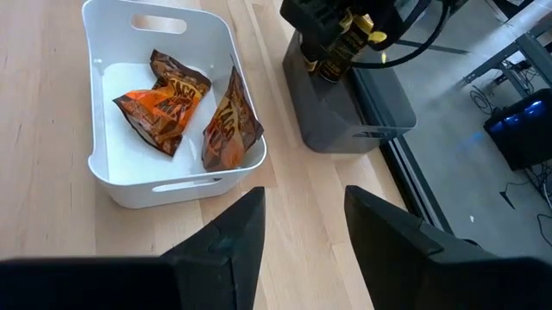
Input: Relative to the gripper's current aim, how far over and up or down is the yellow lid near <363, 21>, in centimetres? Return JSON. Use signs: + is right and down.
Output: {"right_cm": 11, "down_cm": -9}
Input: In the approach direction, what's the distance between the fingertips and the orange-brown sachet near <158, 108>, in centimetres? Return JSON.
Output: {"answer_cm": 20}
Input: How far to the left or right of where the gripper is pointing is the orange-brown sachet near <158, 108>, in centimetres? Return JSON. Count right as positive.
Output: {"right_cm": -13}
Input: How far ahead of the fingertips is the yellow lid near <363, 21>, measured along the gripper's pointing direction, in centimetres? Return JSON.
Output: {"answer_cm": 32}
